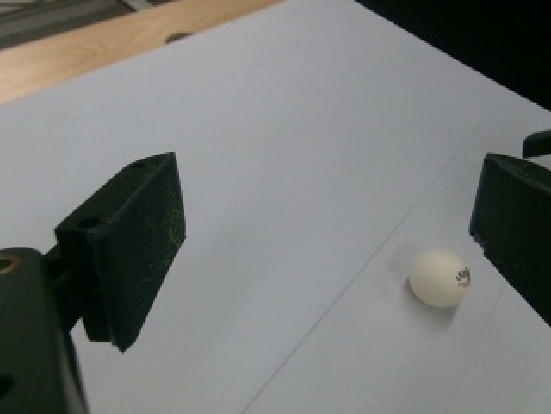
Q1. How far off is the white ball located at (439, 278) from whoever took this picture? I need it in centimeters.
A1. About 23.4cm from the camera.

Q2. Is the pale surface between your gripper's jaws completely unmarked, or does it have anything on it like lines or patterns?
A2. It is mostly plain, but faint straight lines run across it.

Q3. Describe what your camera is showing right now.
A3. Two dark gripper jaws are open above a white surface with a small white ball near the right jaw, and a strip of light wood shows at the top left.

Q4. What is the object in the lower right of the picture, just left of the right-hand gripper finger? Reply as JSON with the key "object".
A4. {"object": "white ball"}

